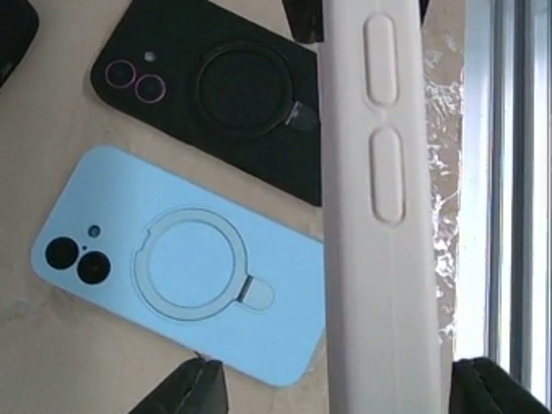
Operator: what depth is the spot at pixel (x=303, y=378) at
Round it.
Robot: Close to 33 cm.
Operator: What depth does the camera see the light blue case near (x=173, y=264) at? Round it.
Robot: 33 cm.
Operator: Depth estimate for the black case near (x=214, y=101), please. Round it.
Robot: The camera is 34 cm from the black case near (x=214, y=101).
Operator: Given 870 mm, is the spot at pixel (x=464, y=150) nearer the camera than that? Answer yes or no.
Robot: yes
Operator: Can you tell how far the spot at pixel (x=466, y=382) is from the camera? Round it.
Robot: It's roughly 9 cm from the lens.
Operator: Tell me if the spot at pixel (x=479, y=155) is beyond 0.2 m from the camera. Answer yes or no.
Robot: yes
